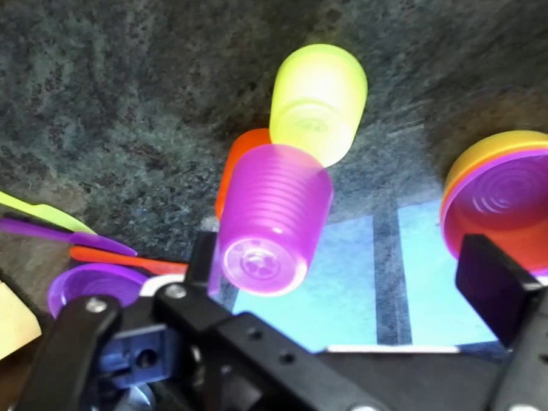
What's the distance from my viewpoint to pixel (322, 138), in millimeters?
303
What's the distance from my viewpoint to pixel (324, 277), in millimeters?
492
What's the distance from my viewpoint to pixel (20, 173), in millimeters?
477
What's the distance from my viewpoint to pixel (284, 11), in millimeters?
339
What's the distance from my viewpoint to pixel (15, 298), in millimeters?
596
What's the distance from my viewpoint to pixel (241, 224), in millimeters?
258
